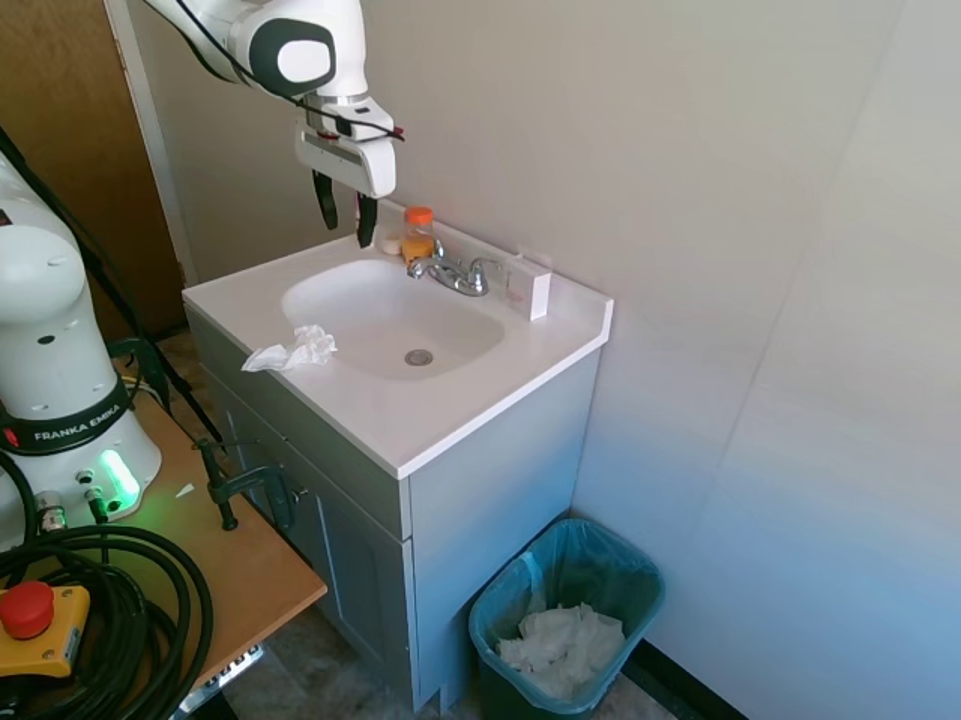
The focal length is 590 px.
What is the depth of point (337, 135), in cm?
81.4
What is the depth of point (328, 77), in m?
0.730
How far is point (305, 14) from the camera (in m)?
0.694
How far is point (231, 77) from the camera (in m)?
0.738
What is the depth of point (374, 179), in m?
0.798
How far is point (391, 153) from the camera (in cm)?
80.4
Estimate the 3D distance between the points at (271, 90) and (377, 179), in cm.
16.6
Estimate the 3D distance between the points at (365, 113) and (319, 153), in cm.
12.1
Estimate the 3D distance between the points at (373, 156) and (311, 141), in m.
0.147
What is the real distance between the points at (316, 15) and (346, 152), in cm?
17.0
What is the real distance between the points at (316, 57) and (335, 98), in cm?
7.1
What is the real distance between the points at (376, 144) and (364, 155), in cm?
2.2
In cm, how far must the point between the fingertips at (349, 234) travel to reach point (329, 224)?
4.2
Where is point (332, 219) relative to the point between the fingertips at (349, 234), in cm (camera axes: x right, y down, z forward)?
-3.0, -2.7, 1.4
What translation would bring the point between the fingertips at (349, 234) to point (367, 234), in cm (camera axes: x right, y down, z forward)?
3.6, 0.8, -3.8
